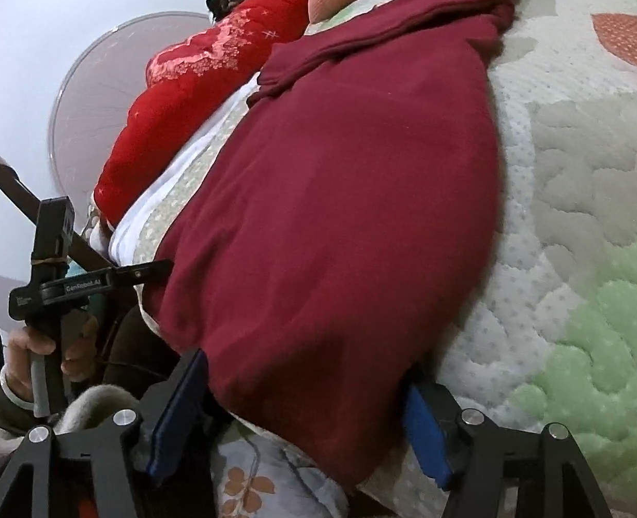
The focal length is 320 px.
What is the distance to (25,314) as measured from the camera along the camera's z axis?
0.618 feet

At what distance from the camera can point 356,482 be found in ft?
0.345

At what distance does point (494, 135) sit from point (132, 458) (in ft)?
0.565

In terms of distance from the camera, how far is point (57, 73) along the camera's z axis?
99.7 centimetres

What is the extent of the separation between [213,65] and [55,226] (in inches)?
21.94

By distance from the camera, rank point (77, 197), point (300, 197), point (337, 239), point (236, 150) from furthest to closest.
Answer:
point (77, 197), point (236, 150), point (300, 197), point (337, 239)

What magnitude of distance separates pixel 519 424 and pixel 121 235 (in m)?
0.657

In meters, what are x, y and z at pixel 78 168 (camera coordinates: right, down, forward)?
(-1.132, -0.452, 1.170)

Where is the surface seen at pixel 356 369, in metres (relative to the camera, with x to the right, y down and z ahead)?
(0.014, 0.039, 0.108)

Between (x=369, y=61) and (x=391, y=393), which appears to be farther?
(x=369, y=61)

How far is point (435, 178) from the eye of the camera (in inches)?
4.73

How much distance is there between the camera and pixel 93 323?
0.255 meters

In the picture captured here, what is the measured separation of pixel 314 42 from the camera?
37.3cm

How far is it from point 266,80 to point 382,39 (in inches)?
8.21

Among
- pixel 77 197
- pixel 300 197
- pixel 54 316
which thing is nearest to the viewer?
pixel 300 197

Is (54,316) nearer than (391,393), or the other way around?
(391,393)

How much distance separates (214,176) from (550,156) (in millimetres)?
317

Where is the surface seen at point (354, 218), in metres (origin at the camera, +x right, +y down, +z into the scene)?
(0.016, -0.018, 0.138)

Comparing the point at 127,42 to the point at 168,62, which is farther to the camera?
the point at 127,42

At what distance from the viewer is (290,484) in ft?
0.934

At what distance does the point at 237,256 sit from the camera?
200 millimetres

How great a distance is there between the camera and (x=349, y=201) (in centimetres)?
14.6

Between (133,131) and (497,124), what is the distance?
2.291ft
